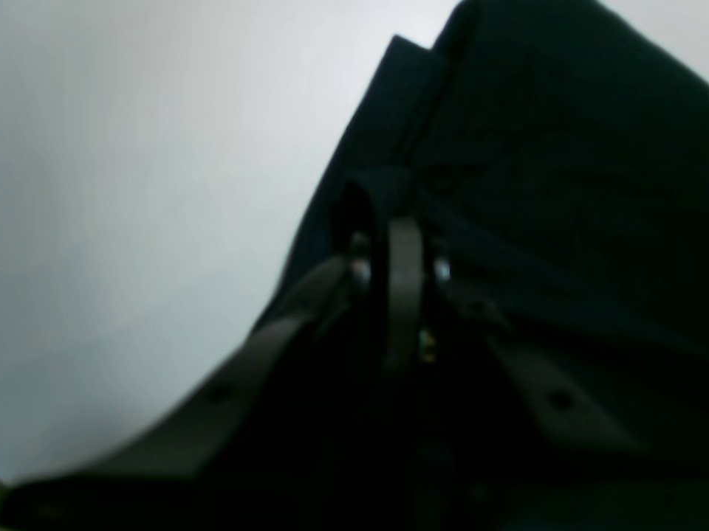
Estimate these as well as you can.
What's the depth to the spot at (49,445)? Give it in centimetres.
14.7 centimetres
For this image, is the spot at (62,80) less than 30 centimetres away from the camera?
Yes
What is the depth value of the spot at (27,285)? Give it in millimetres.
145 millimetres
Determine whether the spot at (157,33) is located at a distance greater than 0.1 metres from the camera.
Yes
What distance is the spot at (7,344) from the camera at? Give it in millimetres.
146 millimetres
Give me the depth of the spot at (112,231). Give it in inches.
5.7 inches
